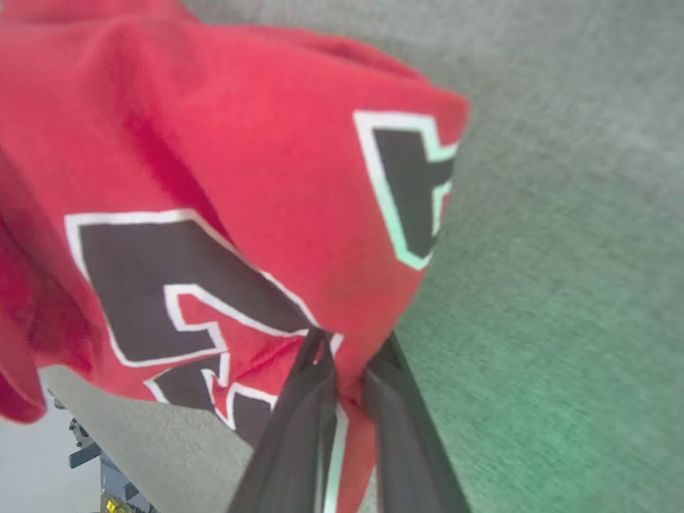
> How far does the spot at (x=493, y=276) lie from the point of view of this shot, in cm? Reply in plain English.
The camera is separated from the spot at (x=493, y=276) by 10.1 cm.
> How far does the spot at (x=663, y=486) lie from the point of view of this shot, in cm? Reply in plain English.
The camera is separated from the spot at (x=663, y=486) by 9.2 cm.
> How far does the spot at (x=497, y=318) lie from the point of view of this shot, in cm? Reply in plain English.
The camera is separated from the spot at (x=497, y=318) by 10.3 cm.
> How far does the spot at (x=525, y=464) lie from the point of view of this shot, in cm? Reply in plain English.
The camera is separated from the spot at (x=525, y=464) by 10.6 cm.
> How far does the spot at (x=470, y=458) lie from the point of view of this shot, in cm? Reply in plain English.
The camera is separated from the spot at (x=470, y=458) by 11.2 cm.
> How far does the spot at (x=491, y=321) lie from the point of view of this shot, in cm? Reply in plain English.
The camera is separated from the spot at (x=491, y=321) by 10.4 cm.
